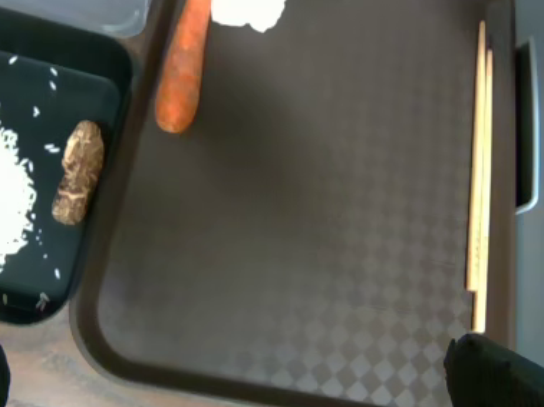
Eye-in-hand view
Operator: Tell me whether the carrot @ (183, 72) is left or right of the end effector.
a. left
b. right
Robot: a. left
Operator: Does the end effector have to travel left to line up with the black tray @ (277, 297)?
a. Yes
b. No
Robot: b. No
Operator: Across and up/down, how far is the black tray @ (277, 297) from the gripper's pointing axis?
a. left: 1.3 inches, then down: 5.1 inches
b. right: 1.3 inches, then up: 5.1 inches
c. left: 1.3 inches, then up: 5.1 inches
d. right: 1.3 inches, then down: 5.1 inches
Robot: d. right: 1.3 inches, then down: 5.1 inches
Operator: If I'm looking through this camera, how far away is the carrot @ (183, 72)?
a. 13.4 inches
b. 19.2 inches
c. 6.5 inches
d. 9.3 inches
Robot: a. 13.4 inches
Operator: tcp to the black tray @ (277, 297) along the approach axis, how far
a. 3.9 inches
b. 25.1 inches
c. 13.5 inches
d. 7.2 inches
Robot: d. 7.2 inches
